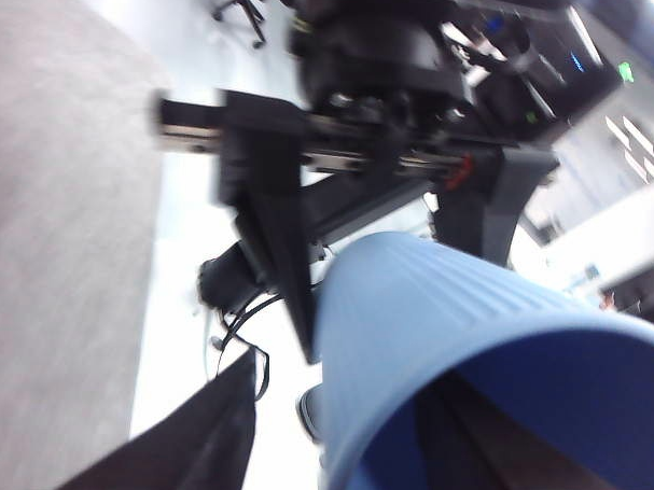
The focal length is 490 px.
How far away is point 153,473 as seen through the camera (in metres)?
0.07

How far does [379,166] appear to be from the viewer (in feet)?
0.65

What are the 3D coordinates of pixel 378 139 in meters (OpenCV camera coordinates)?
(0.020, -0.041, 0.190)

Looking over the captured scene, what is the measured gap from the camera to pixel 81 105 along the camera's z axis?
21.74 inches

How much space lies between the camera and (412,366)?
3.20 inches

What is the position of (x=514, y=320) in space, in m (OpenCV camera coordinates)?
(0.032, 0.013, 0.084)

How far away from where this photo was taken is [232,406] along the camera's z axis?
0.09m

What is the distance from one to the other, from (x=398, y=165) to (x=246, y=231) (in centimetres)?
6.8

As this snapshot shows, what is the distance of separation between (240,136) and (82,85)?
497 mm

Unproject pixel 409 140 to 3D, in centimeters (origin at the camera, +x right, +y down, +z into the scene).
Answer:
(3.4, -4.3, 20.1)

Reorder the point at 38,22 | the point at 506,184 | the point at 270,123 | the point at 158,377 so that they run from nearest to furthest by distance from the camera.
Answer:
the point at 270,123, the point at 506,184, the point at 158,377, the point at 38,22

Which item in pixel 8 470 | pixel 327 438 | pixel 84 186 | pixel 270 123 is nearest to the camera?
pixel 327 438

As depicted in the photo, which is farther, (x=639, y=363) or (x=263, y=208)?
(x=263, y=208)

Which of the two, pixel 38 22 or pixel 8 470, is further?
pixel 38 22

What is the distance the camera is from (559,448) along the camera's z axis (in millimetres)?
125

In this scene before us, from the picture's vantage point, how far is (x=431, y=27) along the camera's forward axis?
0.628 feet

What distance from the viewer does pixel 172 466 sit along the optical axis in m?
0.07

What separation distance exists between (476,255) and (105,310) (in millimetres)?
323

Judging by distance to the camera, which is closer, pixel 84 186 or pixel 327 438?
pixel 327 438

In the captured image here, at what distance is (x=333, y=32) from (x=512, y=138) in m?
0.14

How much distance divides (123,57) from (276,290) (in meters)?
0.61

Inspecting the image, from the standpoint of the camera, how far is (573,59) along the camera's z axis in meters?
0.26

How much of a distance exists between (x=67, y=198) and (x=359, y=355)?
0.44 m
